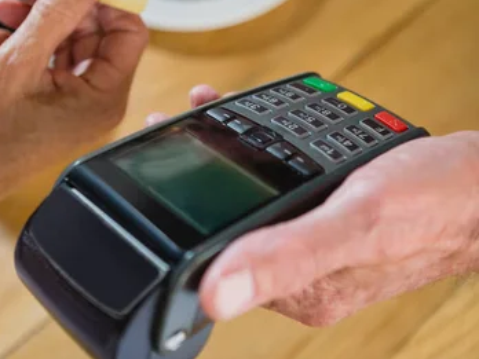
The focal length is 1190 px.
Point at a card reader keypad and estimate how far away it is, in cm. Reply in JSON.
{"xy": [309, 124], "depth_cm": 49.1}
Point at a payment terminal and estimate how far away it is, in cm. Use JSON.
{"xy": [189, 213], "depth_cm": 43.8}
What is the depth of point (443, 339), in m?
0.528
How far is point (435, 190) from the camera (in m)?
0.464
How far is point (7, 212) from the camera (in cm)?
56.6
